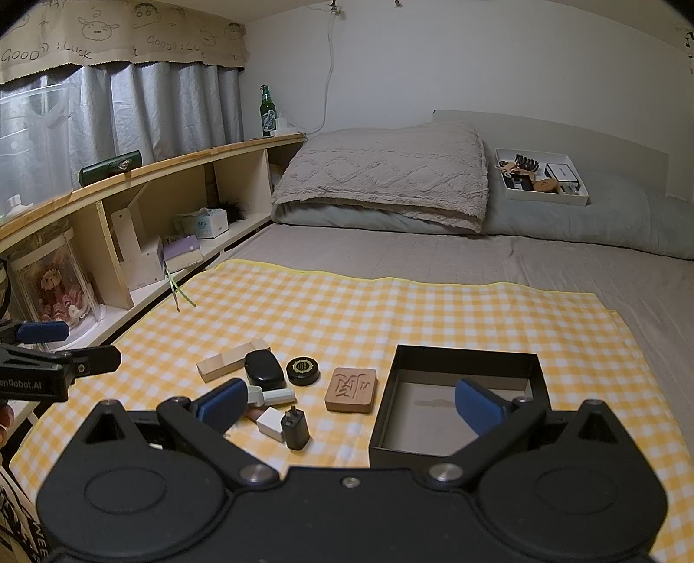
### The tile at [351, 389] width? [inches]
Something like 2.6 inches.

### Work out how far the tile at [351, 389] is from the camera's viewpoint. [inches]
Looks like 17.2 inches.

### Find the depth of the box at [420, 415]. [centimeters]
Around 40.2 centimeters.

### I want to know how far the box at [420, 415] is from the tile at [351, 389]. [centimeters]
Just about 10.2 centimeters.

